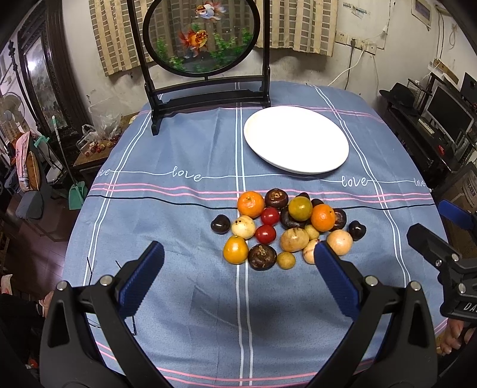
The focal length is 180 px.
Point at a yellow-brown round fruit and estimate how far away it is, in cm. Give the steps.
Position in the image: (235, 248)
Edge pixels: (232, 264), (238, 236)
Size in pixels = √((238 - 232)² + (264 - 236)²) = 29 px
True size ≈ 4.2 cm
Depth = focal length · true size / size in pixels = 180 · 4.2 / 29 = 26.1 cm
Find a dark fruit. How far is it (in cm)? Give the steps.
Position in the image: (262, 256)
Edge pixels: (247, 257), (276, 257)
Size in pixels = 276 - 247 = 29 px
True size ≈ 4.3 cm
Depth = focal length · true size / size in pixels = 180 · 4.3 / 29 = 26.7 cm
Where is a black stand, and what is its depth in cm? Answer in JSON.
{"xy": [161, 109], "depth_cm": 50.0}
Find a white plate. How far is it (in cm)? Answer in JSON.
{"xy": [295, 139], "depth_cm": 42.8}
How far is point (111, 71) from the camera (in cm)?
81.2
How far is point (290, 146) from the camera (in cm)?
41.2
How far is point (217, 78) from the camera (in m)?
0.45
